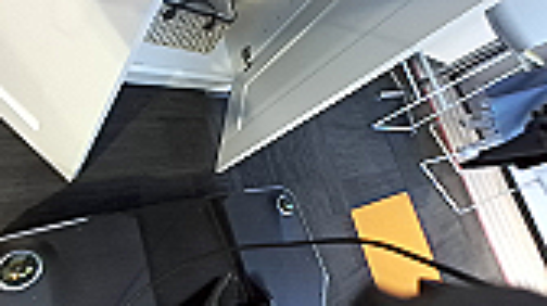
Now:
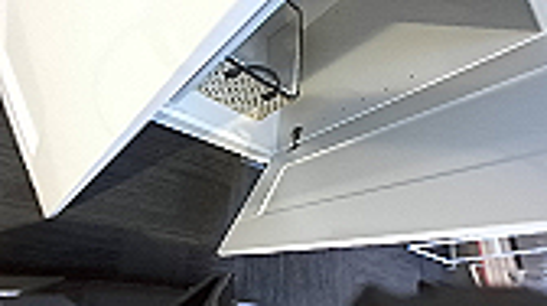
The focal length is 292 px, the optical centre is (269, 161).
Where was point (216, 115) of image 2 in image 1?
[170, 59]
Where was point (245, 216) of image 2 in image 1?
[228, 136]
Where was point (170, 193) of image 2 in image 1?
[158, 138]
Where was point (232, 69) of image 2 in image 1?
[169, 10]
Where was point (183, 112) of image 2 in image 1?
[141, 65]
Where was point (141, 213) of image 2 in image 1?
[141, 160]
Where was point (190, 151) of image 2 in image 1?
[160, 99]
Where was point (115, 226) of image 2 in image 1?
[125, 176]
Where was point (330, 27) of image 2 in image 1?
out of view
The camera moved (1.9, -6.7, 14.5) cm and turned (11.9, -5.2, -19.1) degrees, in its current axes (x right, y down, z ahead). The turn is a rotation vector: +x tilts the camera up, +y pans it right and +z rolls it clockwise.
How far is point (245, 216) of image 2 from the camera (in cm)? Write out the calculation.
Match in image 1: (228, 136)
Lens distortion: small
With the camera's turn undone = (228, 136) rotated by (-11.9, 5.2, 19.1) degrees = (255, 188)
Disparity in y = 188 - 216 = -28 px
Pixels from centre = 188 - 161 = 27 px
Depth = (focal length × move down - pixels from centre × move ahead) / disparity = (292 × (-6.7) - 27 × 14.5) / (-28) = (-1956.4 - 391.5) / (-28) = -2347.9 / (-28) = 83.9 cm
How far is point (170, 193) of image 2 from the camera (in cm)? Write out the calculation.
Match in image 1: (158, 138)
Lens distortion: small
With the camera's turn undone = (158, 138) rotated by (-11.9, 5.2, 19.1) degrees = (191, 168)
Disparity in y = 168 - 193 = -25 px
Pixels from centre = 168 - 161 = 7 px
Depth = (focal length × move down - pixels from centre × move ahead) / disparity = (292 × (-6.7) - 7 × 14.5) / (-25) = (-1956.4 - 101.5) / (-25) = -2057.9 / (-25) = 82.3 cm
